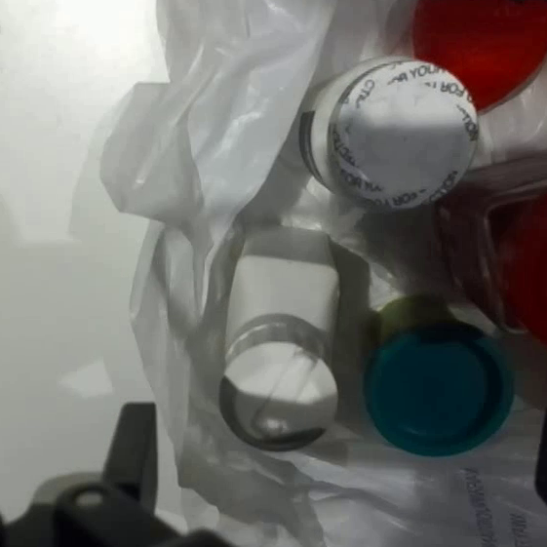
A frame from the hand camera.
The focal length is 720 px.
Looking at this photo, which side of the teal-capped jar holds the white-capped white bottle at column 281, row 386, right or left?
Left
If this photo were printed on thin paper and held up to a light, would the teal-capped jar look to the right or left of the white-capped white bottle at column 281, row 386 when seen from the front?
Right
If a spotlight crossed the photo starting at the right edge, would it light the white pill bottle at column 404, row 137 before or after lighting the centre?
Before
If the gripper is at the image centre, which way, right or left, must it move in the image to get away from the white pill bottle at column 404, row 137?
Left
